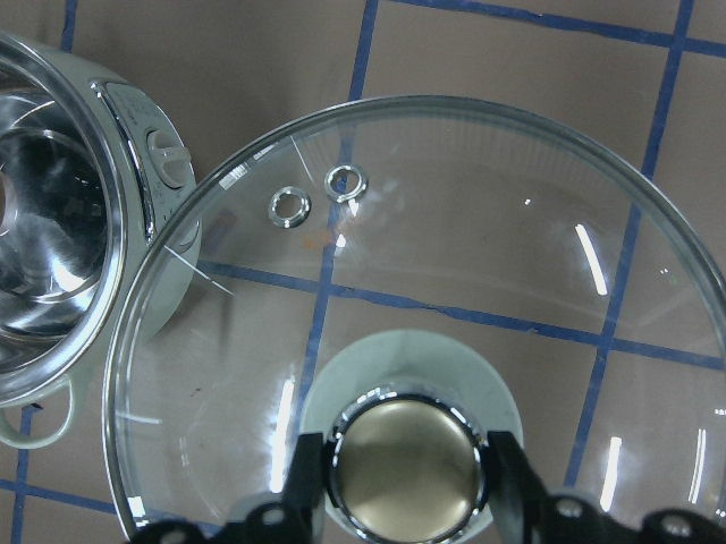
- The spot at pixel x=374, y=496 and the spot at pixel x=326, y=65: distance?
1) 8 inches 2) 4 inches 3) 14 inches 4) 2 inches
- 3)
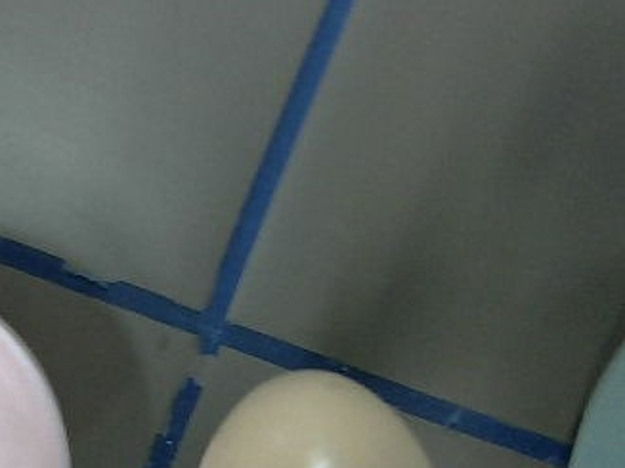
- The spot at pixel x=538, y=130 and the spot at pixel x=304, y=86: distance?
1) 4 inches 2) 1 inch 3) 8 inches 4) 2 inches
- 1)
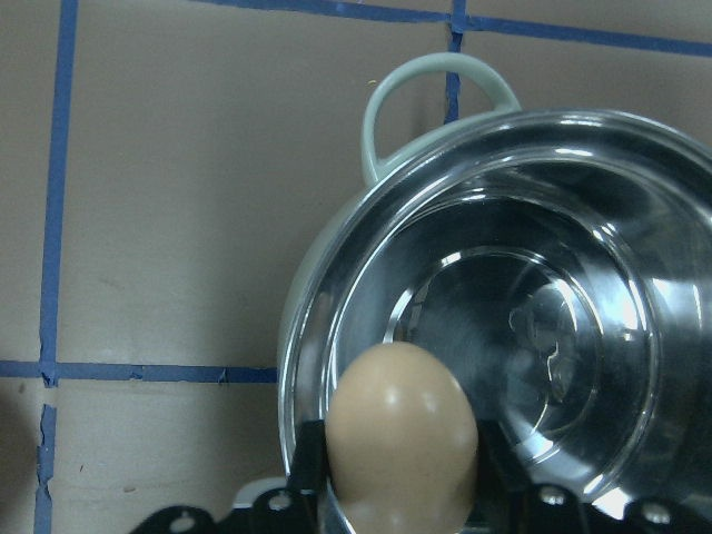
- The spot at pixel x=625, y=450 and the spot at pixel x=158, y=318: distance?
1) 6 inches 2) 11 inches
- 2)
